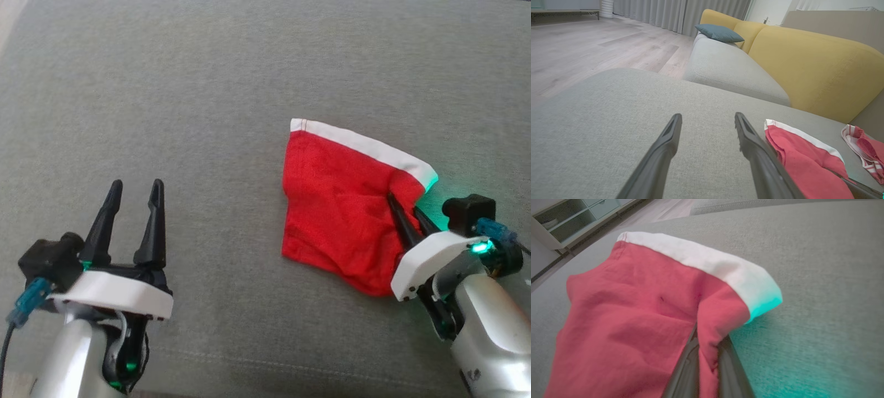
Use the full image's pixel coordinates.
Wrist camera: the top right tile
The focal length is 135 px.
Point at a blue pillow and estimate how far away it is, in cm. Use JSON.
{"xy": [718, 33], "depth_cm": 155.8}
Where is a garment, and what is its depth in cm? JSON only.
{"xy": [801, 154], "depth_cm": 20.3}
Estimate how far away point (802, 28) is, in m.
1.24
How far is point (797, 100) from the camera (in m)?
0.71
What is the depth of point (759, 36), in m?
1.38
